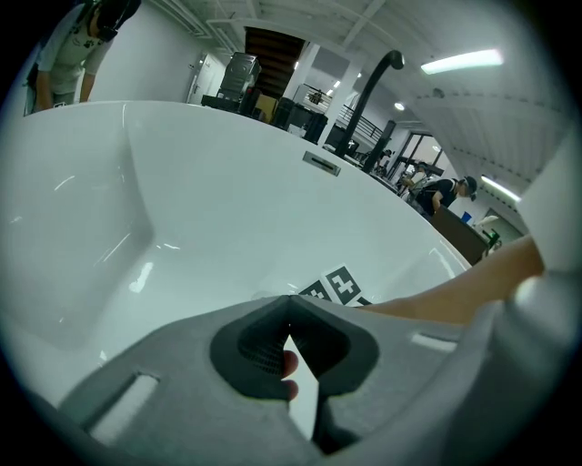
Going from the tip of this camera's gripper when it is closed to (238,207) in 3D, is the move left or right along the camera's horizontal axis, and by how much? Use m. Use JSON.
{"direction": "left", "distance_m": 0.158}

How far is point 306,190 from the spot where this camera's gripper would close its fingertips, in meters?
0.334

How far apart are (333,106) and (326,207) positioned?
281.4cm

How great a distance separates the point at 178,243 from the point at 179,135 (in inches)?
14.37

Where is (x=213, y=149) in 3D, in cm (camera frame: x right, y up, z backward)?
(-20.9, 22.9, -32.4)

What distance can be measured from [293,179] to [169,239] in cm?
48.9

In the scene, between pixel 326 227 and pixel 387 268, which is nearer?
pixel 326 227

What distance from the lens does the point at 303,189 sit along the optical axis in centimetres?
39.0

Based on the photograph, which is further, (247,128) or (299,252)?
(299,252)

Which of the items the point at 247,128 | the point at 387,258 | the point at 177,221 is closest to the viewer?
the point at 247,128

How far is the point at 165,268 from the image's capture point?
1.263 feet

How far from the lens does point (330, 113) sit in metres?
2.038

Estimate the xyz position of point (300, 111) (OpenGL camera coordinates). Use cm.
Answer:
(24.0, 242.0, -225.0)

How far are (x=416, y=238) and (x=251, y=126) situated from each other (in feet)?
2.461

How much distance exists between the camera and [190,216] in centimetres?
40.0

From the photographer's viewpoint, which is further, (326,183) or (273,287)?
(273,287)

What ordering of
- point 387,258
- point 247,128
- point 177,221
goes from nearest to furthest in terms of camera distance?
1. point 247,128
2. point 177,221
3. point 387,258

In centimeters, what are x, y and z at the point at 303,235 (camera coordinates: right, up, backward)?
(4.8, -1.0, -45.4)

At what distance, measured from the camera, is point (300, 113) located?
227.0 cm

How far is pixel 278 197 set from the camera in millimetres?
396

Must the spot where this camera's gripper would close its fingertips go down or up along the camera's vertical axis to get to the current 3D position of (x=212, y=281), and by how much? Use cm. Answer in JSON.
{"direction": "down", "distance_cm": 12.8}

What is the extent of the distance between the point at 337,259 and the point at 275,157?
1.329 feet

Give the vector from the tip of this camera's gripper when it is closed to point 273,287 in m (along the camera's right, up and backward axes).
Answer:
(-0.068, -0.164, -0.414)

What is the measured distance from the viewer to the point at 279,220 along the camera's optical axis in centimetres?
42.8

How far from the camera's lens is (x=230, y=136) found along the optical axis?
12.34 inches

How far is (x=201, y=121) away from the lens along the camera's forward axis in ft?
0.933

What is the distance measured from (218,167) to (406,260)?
0.840m
